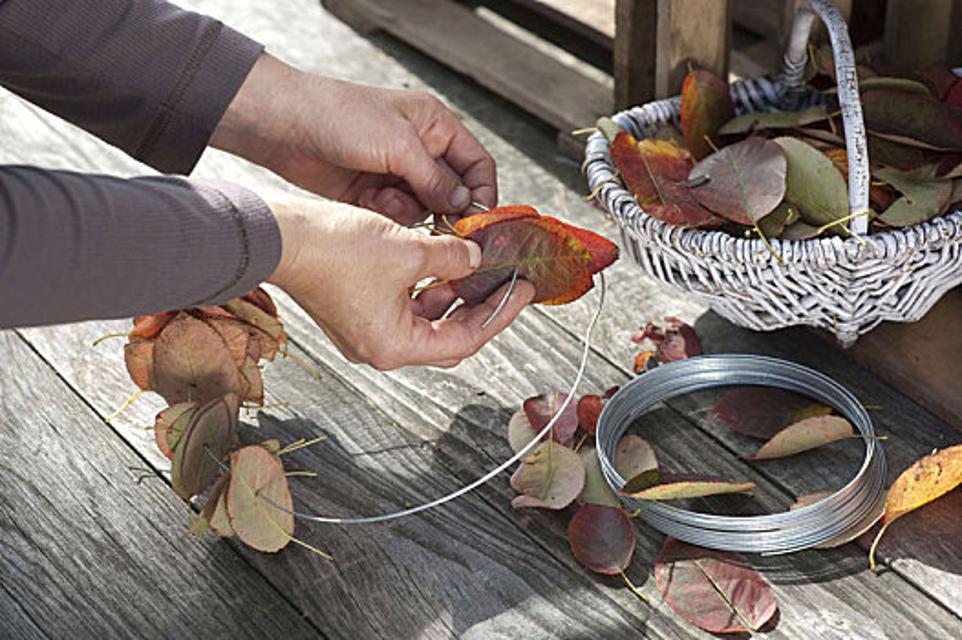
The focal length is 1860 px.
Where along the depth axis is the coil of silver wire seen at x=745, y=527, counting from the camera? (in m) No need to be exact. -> 1.03 metres or so.
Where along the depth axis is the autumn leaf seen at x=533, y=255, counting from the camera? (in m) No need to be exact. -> 1.07 metres or so.
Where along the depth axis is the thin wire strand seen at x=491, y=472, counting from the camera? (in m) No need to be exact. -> 1.10 metres or so.
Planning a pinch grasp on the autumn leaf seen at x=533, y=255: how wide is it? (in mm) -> I'd put it at 52 millimetres.
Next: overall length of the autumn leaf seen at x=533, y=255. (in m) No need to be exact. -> Probably 0.09 metres.
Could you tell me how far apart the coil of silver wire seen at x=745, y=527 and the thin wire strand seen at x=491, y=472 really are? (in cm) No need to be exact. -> Roughly 16 centimetres in a straight line.
